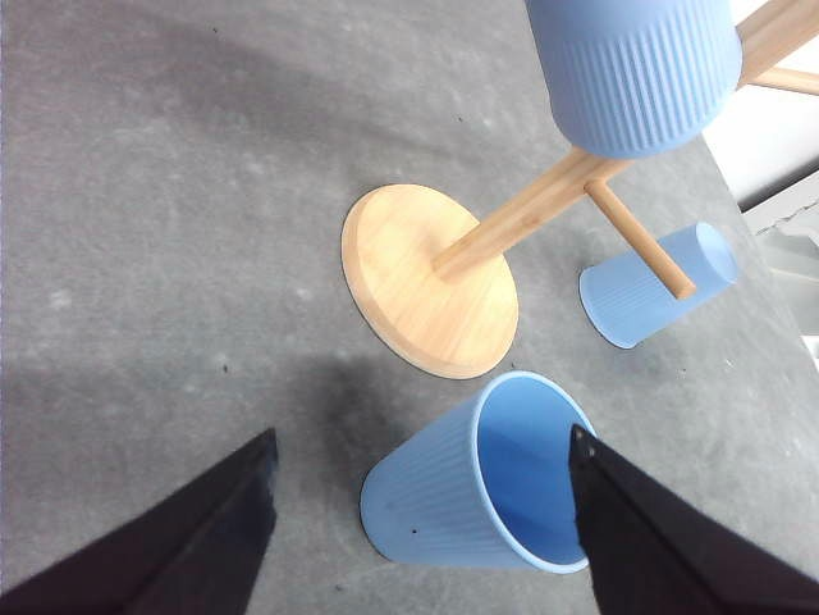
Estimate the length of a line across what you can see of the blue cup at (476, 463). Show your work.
Physical span: about 7.8 cm
Endpoints: (472, 566), (480, 392)
Apparent span = sqrt((480 - 472)^2 + (566 - 392)^2) = 174 px
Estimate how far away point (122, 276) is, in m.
0.289
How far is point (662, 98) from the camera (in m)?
0.236
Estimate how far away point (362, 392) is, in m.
0.345
